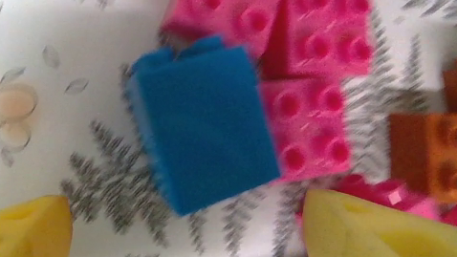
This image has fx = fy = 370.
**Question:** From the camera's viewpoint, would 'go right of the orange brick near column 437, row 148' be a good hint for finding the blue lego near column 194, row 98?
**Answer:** no

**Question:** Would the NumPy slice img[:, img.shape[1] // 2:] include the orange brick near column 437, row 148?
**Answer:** yes

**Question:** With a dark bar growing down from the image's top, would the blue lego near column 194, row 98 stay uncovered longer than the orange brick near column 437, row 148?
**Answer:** no

